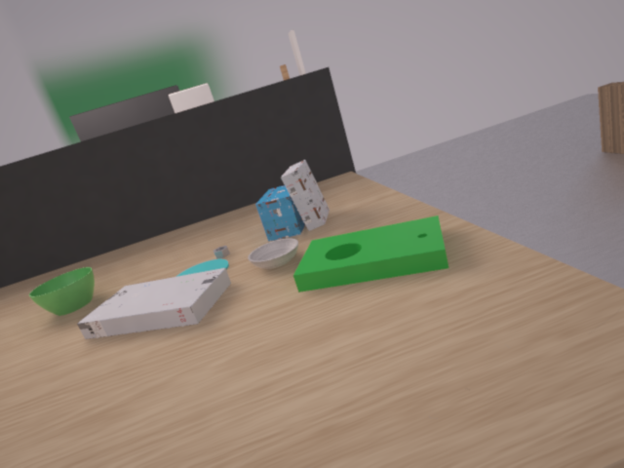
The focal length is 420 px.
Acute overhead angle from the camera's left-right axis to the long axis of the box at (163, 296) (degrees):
13
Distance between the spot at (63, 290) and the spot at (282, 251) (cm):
36
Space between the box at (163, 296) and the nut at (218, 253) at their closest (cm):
11
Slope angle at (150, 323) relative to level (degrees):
90
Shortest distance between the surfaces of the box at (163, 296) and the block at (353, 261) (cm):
12
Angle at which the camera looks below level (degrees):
18
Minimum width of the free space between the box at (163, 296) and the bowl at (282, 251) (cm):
4
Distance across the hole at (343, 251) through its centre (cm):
5
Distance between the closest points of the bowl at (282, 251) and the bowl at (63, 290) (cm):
29
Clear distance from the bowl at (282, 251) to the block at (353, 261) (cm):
2
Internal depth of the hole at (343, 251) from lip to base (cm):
2
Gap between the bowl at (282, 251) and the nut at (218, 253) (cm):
11
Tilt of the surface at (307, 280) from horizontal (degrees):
90
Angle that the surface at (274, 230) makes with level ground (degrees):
90
